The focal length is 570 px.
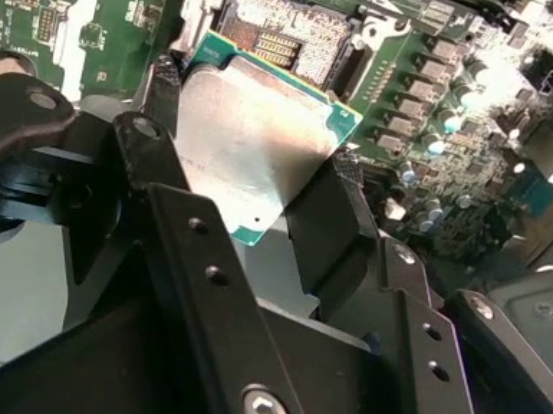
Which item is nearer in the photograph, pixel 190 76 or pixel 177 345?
pixel 177 345

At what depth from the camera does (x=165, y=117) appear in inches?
5.04

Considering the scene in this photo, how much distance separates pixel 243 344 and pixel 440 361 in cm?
3.8

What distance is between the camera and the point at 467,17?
25.4cm

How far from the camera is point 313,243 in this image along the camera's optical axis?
0.481 ft

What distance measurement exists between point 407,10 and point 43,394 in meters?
0.23

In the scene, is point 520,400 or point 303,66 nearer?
point 520,400

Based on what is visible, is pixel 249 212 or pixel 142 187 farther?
pixel 249 212

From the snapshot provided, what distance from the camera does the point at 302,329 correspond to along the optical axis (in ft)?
0.30

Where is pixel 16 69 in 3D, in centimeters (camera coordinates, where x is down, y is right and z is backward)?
(-6.2, -11.8, -24.3)

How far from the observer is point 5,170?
0.10 m

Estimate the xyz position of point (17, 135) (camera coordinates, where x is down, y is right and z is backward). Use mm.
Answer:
(-12, -43, -90)

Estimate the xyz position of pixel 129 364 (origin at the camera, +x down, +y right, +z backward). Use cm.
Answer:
(1.9, -1.8, -7.0)

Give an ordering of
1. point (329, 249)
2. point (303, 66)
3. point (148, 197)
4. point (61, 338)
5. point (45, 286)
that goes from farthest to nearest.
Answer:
point (303, 66) → point (45, 286) → point (329, 249) → point (148, 197) → point (61, 338)

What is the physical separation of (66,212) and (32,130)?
2.1cm

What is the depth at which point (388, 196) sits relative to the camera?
0.30 meters

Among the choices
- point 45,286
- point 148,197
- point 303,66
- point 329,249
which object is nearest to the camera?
point 148,197

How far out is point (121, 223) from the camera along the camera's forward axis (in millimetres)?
97

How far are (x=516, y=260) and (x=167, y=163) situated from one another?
259 millimetres

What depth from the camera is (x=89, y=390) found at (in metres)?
0.06

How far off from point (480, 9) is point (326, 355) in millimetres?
205

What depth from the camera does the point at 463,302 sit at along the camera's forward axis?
120 millimetres
